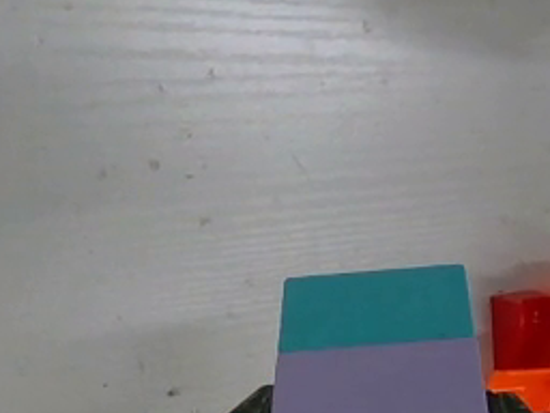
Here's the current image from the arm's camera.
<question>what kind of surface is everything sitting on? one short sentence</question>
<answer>it's a pale grey-white surface with a faint wood grain and a few small specks.</answer>
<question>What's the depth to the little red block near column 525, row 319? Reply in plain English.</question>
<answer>It's 0.246 m away.</answer>
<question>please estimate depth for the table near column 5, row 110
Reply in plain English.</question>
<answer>0.228 m, roughly.</answer>
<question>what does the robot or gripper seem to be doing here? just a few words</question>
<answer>handling or stacking colored blocks</answer>
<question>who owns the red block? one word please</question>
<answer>unknown</answer>
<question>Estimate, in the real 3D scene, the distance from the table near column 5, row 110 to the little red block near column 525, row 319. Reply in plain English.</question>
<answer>0.154 m</answer>
